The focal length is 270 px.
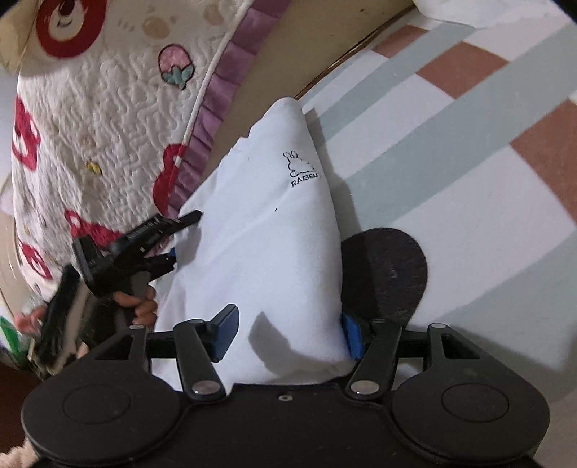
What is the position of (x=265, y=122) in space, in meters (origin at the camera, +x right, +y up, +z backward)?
(-0.021, 0.142, -0.277)

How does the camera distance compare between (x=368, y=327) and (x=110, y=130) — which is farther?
(x=110, y=130)

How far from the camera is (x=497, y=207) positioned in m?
0.109

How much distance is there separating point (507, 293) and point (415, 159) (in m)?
0.108

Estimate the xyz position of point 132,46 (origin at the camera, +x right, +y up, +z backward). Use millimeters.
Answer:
(-237, 320, -280)

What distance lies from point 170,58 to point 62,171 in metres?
0.365

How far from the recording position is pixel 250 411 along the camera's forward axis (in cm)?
5.1

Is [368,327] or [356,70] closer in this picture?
[368,327]

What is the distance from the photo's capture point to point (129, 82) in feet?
1.078

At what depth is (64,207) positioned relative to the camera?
520 mm

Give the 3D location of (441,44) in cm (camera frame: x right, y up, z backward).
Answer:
(16.1, 21.2, -18.1)

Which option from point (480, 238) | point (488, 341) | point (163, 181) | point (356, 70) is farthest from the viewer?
point (163, 181)

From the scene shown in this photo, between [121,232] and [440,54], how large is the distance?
715 millimetres

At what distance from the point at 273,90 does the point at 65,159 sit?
0.462m

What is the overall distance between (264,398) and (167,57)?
453 mm

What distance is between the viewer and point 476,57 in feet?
0.473

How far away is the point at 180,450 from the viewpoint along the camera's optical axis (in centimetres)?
3.7

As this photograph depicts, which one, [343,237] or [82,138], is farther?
[82,138]

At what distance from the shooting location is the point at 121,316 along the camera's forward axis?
0.274 meters

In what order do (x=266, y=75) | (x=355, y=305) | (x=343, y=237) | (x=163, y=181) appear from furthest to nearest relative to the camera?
(x=163, y=181) → (x=266, y=75) → (x=343, y=237) → (x=355, y=305)

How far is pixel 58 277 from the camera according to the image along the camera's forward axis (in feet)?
2.553

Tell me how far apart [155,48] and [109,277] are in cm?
34.4

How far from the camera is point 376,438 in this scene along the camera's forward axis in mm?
42
